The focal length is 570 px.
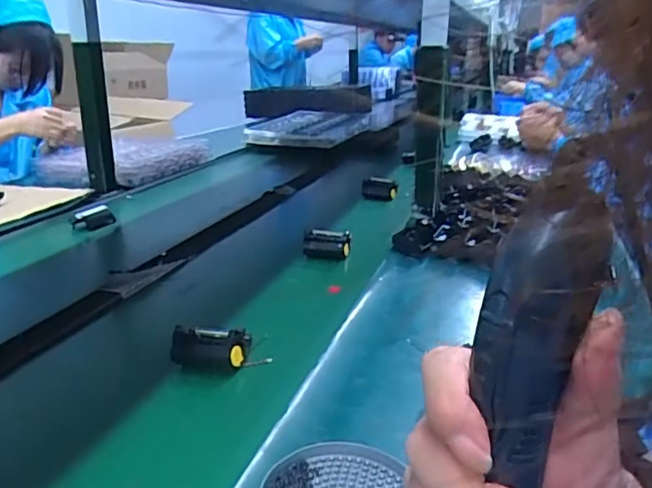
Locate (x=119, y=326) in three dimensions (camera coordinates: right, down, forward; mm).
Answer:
(-252, 101, 701)

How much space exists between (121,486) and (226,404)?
0.120 meters

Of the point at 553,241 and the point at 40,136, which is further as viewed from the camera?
the point at 40,136

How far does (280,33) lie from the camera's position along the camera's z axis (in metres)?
2.295

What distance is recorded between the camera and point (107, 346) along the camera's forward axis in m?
0.649

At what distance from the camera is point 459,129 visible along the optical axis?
1.781m

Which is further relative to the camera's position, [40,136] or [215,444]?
[40,136]

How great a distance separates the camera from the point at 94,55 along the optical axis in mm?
1153

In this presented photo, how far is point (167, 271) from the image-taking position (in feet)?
2.683

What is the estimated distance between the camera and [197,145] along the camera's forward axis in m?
1.582

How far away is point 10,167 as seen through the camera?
59.15 inches

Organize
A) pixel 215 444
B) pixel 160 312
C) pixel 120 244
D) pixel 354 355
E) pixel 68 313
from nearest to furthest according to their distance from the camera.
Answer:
pixel 215 444, pixel 354 355, pixel 68 313, pixel 160 312, pixel 120 244

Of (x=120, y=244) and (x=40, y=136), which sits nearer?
(x=120, y=244)

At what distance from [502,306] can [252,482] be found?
10.41 inches

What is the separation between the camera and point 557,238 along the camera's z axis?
8.21 inches

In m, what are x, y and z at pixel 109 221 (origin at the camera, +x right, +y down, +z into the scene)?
(-0.410, -0.044, 1.088)

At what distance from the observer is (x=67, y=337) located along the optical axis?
63.9cm

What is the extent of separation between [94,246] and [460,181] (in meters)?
0.706

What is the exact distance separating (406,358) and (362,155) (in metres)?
1.227

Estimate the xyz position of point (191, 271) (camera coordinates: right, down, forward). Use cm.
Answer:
(-20.1, 4.2, 85.4)

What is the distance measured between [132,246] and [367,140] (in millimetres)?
937

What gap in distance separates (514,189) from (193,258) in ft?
2.030

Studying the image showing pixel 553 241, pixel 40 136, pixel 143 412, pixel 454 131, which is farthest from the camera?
pixel 454 131
